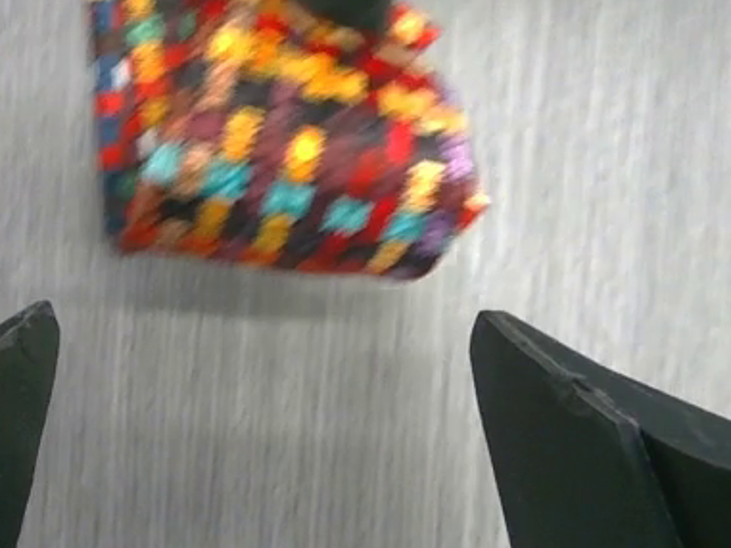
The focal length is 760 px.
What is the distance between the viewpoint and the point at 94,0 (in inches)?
6.69

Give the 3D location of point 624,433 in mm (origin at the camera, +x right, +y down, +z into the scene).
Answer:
(30, 19, 92)

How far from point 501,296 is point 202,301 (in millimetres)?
74

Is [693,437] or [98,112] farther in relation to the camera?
[98,112]

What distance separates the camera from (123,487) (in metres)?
0.180

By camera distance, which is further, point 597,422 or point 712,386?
point 712,386

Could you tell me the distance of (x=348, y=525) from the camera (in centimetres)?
18.8

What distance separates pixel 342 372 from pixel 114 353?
5.6 cm

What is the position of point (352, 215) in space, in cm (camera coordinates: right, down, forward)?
(-0.3, -1.1, 14.4)

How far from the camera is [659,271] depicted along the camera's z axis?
7.73 inches

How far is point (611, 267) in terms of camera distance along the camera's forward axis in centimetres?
19.5

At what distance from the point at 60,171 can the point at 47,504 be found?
0.081 m

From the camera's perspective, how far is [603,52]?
0.629 feet

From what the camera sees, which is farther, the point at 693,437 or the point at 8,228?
the point at 8,228

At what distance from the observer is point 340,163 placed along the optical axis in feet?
0.458

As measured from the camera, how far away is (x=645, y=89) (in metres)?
0.194

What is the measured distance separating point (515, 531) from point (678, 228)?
100mm
